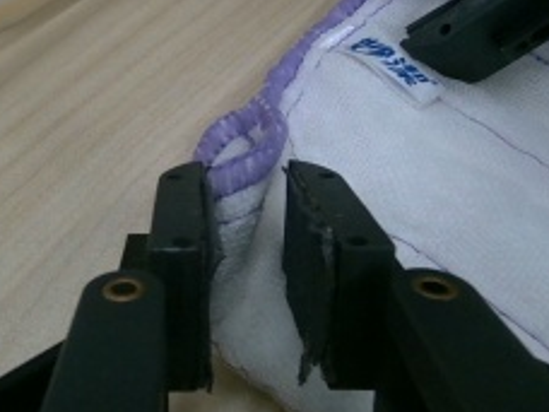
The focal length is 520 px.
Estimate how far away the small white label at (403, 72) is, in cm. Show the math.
Real size ≈ 2.5 cm
Edges: (353, 39), (437, 95)
Apparent size = √((437 - 353)² + (95 - 39)²) = 101 px
Depth = focal length · real size / apparent size = 520 · 2.5 / 101 = 12.9 cm
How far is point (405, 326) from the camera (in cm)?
6.1
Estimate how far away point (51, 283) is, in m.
0.112
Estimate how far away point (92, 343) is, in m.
0.057
